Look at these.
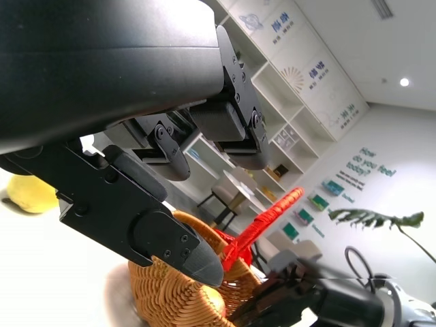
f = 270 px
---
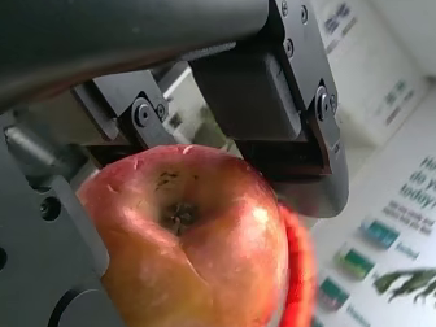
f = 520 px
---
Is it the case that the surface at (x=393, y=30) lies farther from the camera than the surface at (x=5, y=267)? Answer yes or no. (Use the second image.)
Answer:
yes
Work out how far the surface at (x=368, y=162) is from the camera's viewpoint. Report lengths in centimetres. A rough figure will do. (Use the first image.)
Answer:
approx. 337 cm
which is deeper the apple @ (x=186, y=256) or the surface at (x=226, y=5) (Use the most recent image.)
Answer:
the apple @ (x=186, y=256)
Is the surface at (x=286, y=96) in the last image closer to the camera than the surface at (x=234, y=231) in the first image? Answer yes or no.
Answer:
yes
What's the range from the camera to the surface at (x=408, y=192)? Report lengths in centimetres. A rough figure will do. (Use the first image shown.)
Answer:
approx. 277 cm
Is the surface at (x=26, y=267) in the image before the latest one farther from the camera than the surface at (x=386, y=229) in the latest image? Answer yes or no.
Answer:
no
